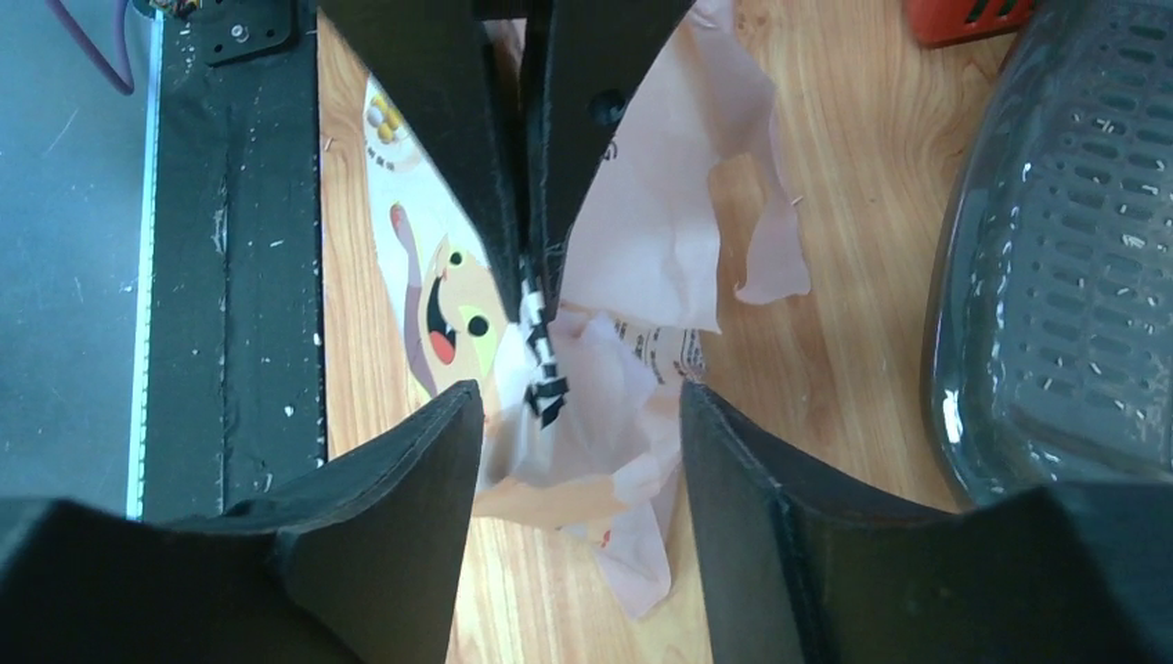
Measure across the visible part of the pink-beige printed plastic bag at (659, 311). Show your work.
Actual size ~ 19.6 cm
Edge pixels: (411, 370), (807, 276)
Size in pixels = sqrt((807 - 411)**2 + (370 - 276)**2) = 407 px
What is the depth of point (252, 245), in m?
0.371
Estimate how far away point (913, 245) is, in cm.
29.2
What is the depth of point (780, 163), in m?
0.313
